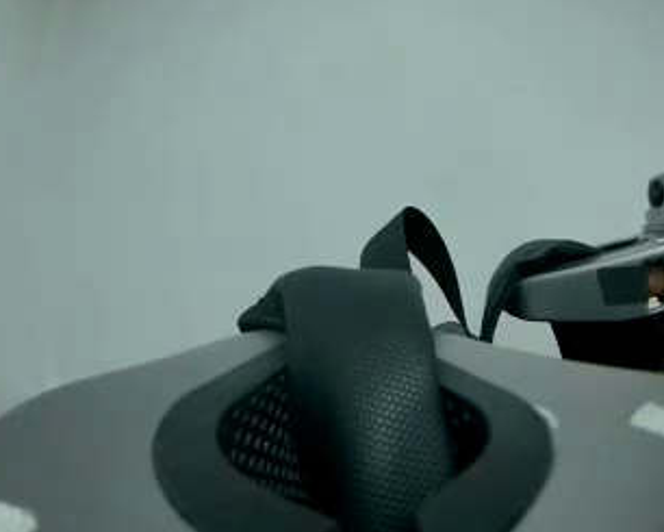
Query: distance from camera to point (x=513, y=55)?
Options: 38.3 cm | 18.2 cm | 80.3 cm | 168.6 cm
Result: 80.3 cm
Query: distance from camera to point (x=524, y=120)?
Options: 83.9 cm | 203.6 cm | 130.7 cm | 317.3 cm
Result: 83.9 cm
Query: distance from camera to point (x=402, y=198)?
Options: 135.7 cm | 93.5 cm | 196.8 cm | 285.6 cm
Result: 93.5 cm
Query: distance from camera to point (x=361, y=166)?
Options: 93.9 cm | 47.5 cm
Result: 93.9 cm
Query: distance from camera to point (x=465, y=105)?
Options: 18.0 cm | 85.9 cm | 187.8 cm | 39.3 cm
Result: 85.9 cm
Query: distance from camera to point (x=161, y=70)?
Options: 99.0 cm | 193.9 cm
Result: 99.0 cm
